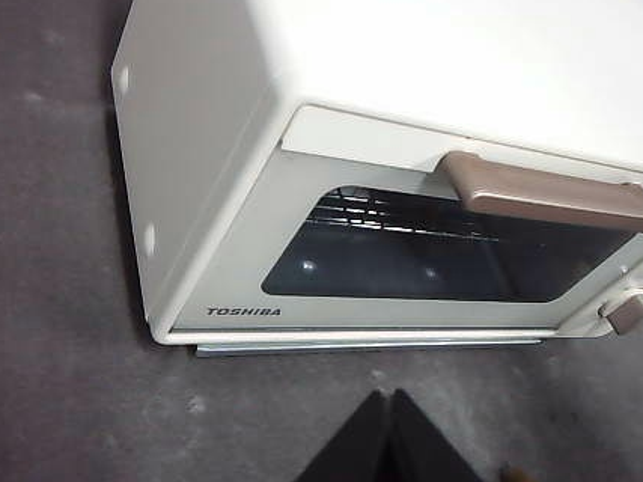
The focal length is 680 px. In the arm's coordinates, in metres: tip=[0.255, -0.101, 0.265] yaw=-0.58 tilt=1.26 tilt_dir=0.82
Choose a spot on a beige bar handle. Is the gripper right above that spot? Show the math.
Beige bar handle: at (490, 187)
Spot straight below the gripper: below the image
Offset right in the image ≈ 0.065 m
Offset up in the image ≈ 0.156 m
Image right, in the arm's axes = (cos(yaw), sin(yaw)) = (cos(-0.58), sin(-0.58)) = (0.836, -0.548)
Image up, in the arm's axes = (-sin(yaw), cos(yaw)) = (0.548, 0.836)
Move = offset right × image right + offset up × image up = 0.065 × (0.836, -0.548) + 0.156 × (0.548, 0.836) = (0.140, 0.095) m
Target = tip + move = (0.255, -0.101) + (0.140, 0.095) = (0.395, -0.006) m
Distance to move = √(0.140² + 0.095²) = 0.169 m
Lined up (within 0.02 m)? 0.169 ≥ 0.02, so no
